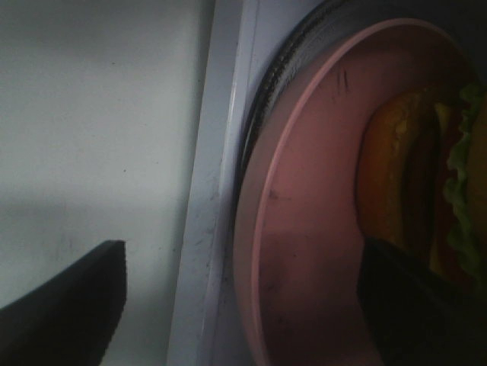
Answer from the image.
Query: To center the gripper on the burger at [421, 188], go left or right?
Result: Confirmed: right.
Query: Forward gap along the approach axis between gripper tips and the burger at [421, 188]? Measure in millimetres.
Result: Roughly 72 millimetres.
